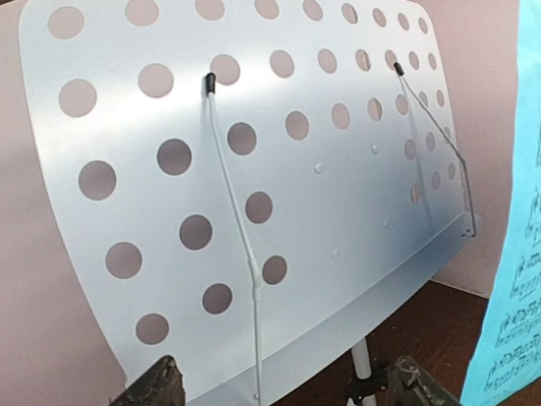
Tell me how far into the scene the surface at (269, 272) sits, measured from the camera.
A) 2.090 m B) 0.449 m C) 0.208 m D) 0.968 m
C
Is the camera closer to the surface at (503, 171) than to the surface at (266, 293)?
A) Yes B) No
B
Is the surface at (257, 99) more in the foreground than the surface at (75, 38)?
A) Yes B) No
B
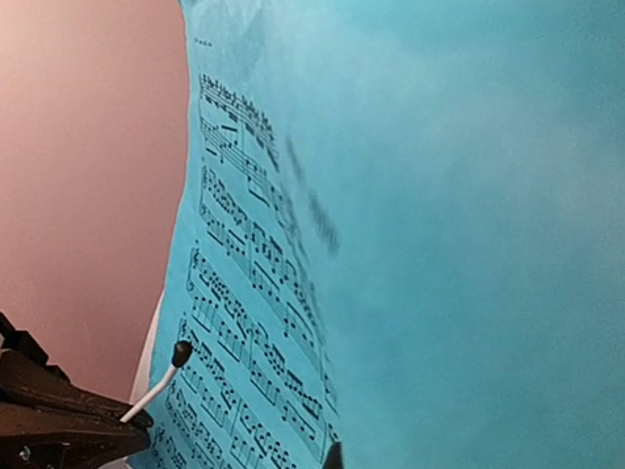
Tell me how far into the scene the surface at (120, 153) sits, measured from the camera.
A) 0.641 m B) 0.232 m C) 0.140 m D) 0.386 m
A
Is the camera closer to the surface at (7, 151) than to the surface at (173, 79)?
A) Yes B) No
A
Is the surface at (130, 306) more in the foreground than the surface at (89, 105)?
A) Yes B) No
B
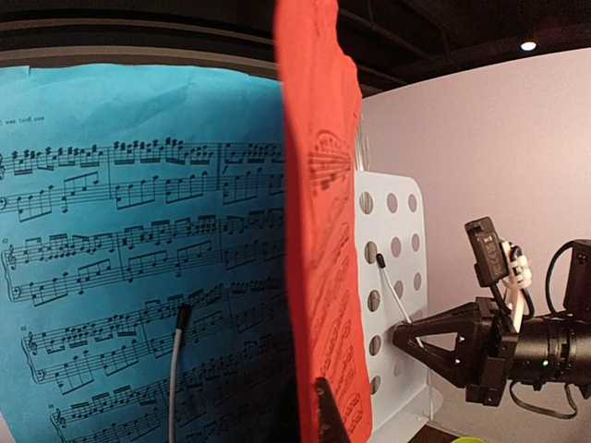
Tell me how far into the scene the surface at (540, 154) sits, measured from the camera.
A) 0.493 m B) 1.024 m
A
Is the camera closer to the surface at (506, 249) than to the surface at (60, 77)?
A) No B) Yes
A
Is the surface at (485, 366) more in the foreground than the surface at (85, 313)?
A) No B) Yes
A
